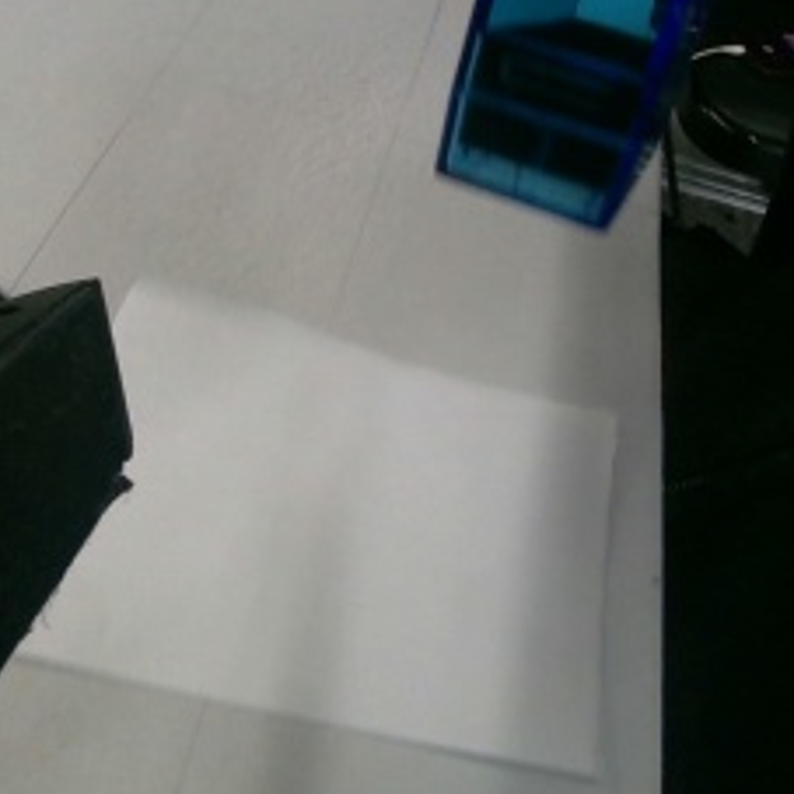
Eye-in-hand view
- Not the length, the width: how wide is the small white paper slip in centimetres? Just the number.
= 12.6
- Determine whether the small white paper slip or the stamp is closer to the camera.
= stamp
